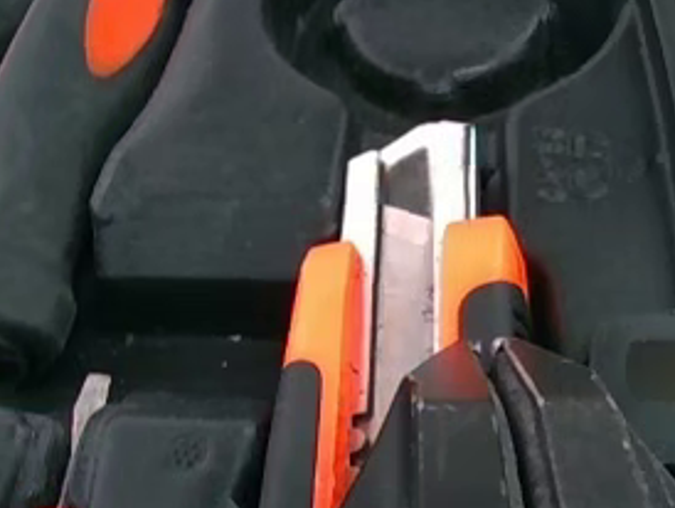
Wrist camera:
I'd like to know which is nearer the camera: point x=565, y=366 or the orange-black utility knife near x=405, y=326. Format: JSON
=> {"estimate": "point x=565, y=366"}
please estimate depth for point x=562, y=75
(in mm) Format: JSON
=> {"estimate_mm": 153}
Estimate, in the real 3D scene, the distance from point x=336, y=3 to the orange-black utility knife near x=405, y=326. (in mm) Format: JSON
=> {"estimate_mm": 71}
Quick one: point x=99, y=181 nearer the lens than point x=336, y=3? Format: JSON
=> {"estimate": true}
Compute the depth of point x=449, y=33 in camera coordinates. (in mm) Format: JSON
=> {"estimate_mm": 158}
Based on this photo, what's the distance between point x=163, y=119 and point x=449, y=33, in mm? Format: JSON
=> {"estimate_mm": 48}
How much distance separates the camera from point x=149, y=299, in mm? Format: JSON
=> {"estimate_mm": 139}
